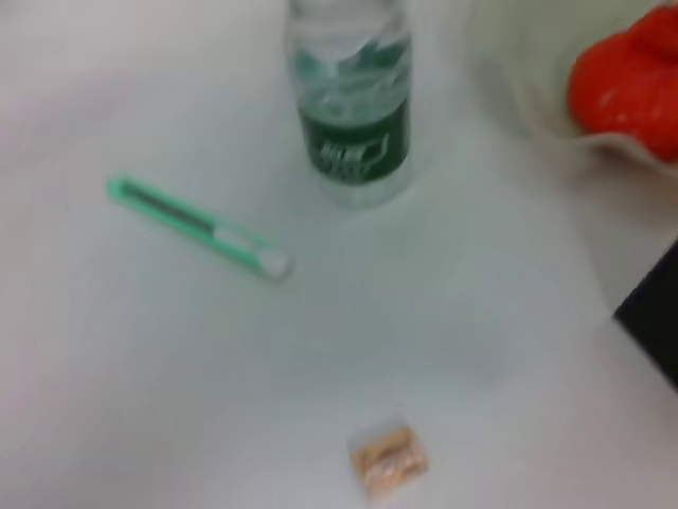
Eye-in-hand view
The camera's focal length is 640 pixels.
### How far does the camera sit from the spot at (21, 94) (meters)?
About 0.443 metres.

### How far back from the lens is the eraser near (389, 459) (meters)?
About 0.303 metres.

### how far between the spot at (21, 94) and the eraser near (389, 459)
Report lengths in meters.
About 0.347 metres.

### Tell me how far it is between the spot at (573, 439) and the spot at (553, 333). Report lengths in meters.
About 0.054 metres.

### How far does the spot at (118, 135) lie from the point of view of this shot (meters)?
About 0.420 metres.

### Depth reading at the spot at (418, 148) (meters)?
About 0.397 metres.

### What distance is there between the spot at (424, 434) and the spot at (418, 148) (meters)?
About 0.173 metres.

